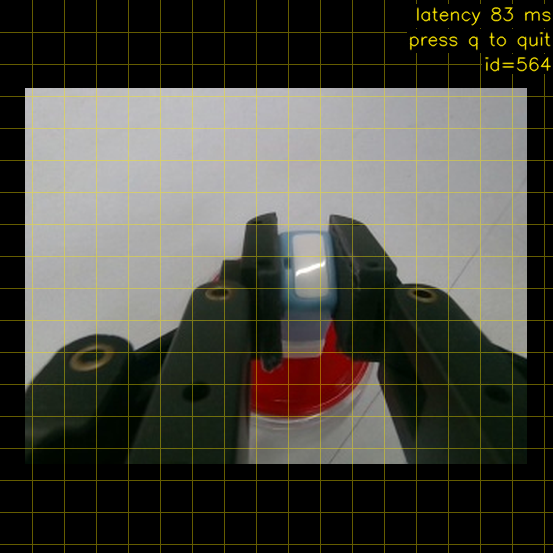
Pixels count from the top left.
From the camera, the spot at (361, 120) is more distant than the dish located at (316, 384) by 114 mm.
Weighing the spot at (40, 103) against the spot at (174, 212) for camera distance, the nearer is the spot at (174, 212).
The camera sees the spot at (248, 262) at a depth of 87 mm.
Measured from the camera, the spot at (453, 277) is 183 mm away.
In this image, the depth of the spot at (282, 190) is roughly 202 mm.
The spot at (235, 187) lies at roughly 199 mm from the camera.
